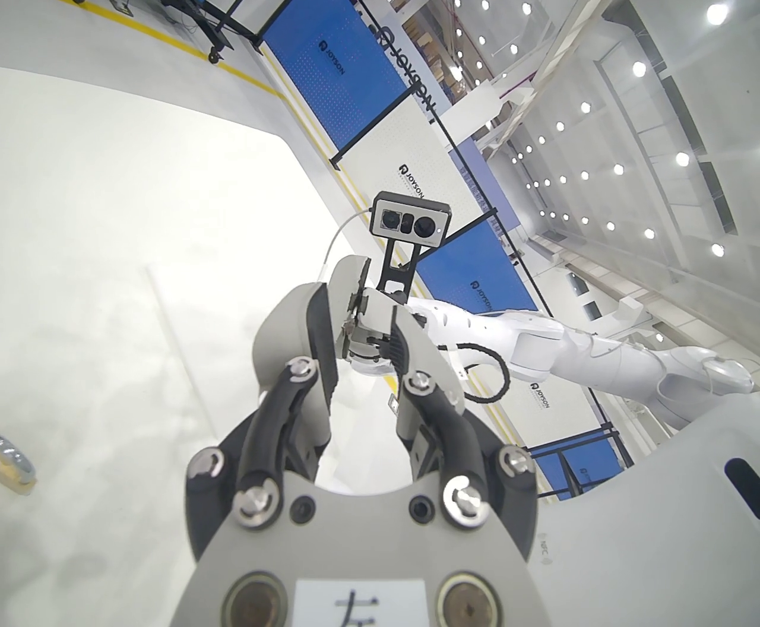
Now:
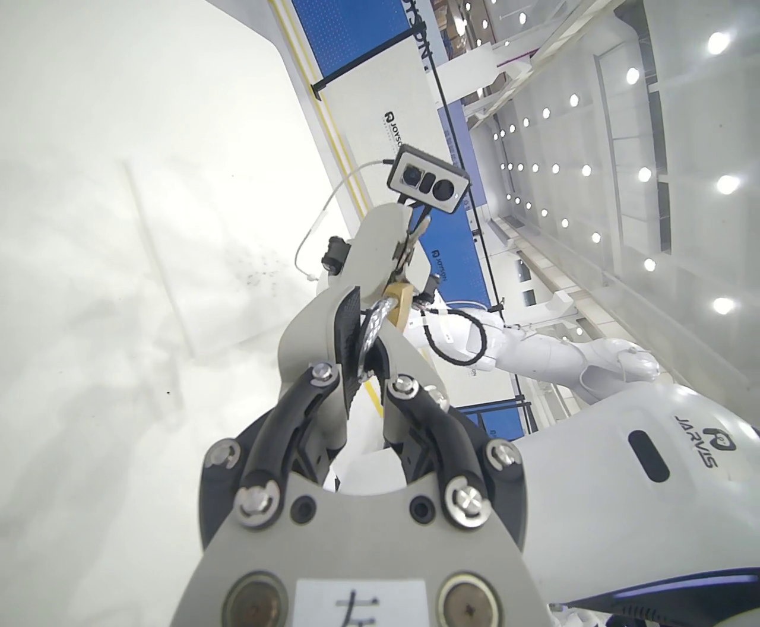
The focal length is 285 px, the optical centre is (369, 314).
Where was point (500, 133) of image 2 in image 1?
[517, 156]
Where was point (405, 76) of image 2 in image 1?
[411, 131]
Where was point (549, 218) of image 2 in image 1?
[592, 225]
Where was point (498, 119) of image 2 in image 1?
[513, 144]
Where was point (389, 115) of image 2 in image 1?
[403, 168]
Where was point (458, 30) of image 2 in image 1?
[455, 77]
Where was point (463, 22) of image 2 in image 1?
[458, 69]
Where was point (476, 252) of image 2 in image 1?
[518, 275]
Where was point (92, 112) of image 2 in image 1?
[112, 226]
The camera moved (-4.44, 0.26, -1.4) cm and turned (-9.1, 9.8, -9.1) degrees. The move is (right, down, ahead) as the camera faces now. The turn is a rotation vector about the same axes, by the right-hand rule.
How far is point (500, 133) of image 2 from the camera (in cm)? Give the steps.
In image 1: (517, 156)
Lens distortion: small
With the camera's turn undone = (517, 156) rotated by (9.1, -9.8, 9.1) degrees = (497, 130)
Parallax in x = 497 − 500 = -3 px, too small to triangulate
Estimated depth ≈ 650.4 cm
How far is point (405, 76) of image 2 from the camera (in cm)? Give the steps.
In image 1: (411, 131)
Lens distortion: too large to triangulate
Estimated depth ≈ 250.0 cm
